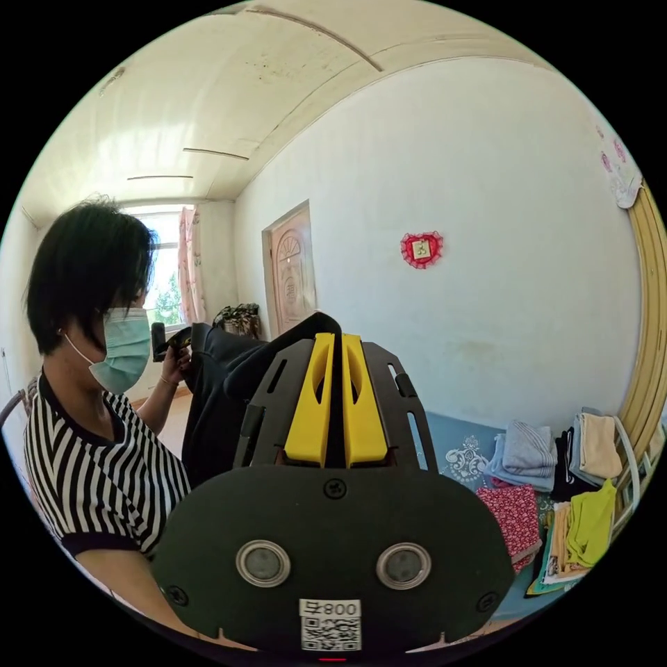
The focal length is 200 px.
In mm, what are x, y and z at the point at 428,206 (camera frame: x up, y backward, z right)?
(753, -882, 513)

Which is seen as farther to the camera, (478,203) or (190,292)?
(190,292)

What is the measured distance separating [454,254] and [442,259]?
2.84 inches

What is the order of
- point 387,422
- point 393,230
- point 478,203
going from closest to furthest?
point 387,422
point 478,203
point 393,230

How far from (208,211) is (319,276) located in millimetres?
2585

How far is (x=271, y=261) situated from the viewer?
2225 mm

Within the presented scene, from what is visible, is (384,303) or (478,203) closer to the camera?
(478,203)

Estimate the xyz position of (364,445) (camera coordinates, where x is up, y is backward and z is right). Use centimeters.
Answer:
(-3.7, -6.2, 0.9)

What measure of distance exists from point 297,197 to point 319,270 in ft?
2.704

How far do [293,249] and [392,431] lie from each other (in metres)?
2.088

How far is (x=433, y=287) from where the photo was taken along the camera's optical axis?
0.998m

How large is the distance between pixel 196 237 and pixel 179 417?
2.618 meters

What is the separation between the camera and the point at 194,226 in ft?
7.362

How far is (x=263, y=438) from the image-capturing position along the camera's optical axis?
61 millimetres

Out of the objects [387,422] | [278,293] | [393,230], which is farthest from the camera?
[278,293]

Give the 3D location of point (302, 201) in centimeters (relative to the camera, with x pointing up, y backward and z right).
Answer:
(128.1, -154.3, -32.6)

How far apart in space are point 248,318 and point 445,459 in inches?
97.35

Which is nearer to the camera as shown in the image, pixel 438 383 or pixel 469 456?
pixel 469 456

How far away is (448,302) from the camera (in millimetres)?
962

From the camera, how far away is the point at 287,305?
2148 mm

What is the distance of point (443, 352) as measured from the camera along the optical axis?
1.035 meters

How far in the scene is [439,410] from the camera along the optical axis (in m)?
1.099

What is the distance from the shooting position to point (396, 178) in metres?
0.943
